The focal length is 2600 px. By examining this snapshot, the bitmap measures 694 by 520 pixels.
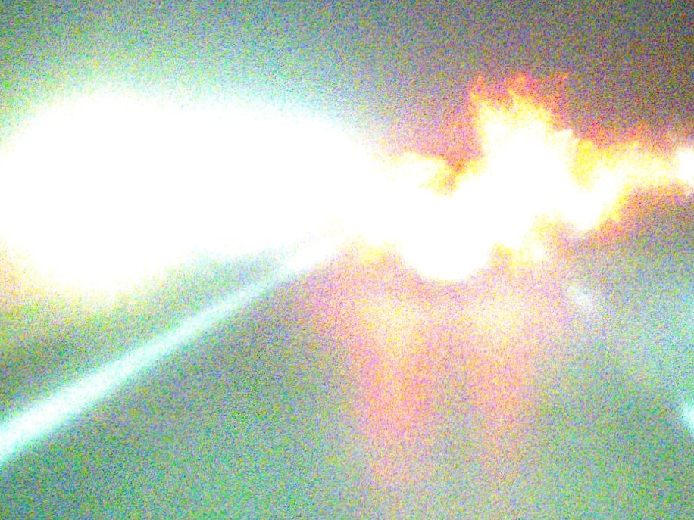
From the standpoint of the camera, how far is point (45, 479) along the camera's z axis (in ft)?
42.1

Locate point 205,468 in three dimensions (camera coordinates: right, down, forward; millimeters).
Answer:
(-725, 1069, 13459)

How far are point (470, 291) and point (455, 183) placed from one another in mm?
1203

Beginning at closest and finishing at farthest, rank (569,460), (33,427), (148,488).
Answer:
(148,488)
(569,460)
(33,427)

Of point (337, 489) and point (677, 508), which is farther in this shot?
point (337, 489)

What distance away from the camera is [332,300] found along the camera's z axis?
1133 inches

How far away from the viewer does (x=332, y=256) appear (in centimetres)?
2878

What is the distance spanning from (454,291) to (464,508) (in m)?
16.9

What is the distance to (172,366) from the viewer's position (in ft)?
67.2

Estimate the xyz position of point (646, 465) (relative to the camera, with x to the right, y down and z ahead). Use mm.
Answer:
(1582, 1077, 13678)

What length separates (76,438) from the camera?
15339mm

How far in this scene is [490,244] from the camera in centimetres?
2854

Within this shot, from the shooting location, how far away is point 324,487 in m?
12.3

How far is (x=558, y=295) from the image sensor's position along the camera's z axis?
28715 millimetres

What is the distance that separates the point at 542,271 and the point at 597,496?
16631 millimetres

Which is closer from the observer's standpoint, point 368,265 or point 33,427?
point 33,427

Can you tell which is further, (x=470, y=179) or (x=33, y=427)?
(x=470, y=179)

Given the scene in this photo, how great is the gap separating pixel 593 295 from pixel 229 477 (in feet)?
52.7

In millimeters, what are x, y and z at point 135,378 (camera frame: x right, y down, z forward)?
(-1541, 859, 19028)

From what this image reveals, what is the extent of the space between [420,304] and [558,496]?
16478 mm

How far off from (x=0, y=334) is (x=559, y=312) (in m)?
9.64

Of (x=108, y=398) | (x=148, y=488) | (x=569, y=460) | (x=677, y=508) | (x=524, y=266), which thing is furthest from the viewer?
(x=524, y=266)

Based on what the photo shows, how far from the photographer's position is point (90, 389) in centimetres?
1764
